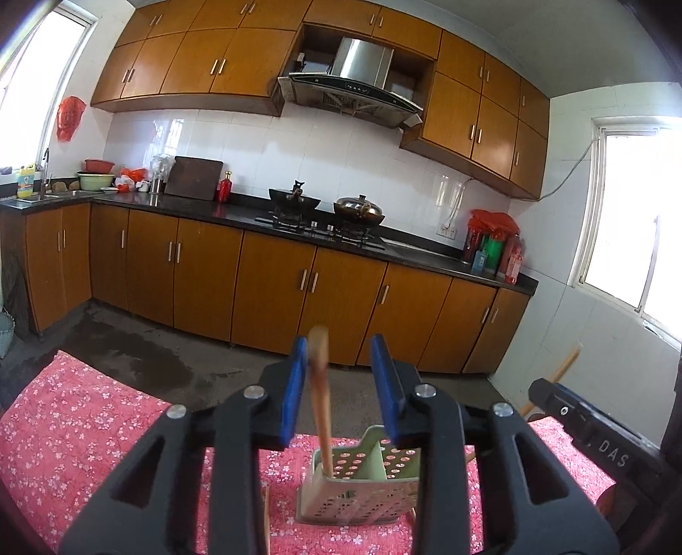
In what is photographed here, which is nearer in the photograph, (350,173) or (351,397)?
(351,397)

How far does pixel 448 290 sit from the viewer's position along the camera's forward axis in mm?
1431

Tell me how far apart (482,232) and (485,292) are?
0.565 meters

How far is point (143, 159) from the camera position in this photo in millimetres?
1501

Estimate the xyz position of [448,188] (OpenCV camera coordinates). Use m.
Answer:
(0.847, -0.699, 1.827)

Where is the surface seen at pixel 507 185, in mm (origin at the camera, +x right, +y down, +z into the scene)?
(1266, -706, 1596)

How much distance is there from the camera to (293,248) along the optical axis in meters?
1.272

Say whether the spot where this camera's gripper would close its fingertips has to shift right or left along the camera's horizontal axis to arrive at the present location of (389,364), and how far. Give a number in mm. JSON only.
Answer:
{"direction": "right", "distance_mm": 19}

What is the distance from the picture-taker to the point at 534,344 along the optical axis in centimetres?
140.3

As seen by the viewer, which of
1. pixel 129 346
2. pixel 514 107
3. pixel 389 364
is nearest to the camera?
pixel 389 364

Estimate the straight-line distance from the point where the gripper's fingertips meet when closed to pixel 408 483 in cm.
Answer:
15.3

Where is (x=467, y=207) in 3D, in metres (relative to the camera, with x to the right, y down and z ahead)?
(1.038, -0.577, 1.888)

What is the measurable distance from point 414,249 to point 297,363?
5.930 feet

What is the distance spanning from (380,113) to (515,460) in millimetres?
1775

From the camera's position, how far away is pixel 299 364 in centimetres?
9.6

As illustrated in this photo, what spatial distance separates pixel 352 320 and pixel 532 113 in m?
2.095

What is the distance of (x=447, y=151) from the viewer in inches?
55.63

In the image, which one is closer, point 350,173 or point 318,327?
point 318,327

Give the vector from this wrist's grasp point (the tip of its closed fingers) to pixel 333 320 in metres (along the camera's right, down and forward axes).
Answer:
(-0.032, 0.189, 1.285)

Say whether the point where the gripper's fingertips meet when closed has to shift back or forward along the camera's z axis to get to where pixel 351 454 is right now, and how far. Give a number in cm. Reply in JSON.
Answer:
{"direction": "forward", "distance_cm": 9.2}

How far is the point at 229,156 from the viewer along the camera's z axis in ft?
5.244

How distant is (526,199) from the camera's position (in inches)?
65.83

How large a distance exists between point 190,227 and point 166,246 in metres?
0.197

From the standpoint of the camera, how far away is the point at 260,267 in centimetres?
128.3

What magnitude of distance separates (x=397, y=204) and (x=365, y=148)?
0.472 m

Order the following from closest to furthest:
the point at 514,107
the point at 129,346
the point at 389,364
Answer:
the point at 389,364 → the point at 129,346 → the point at 514,107
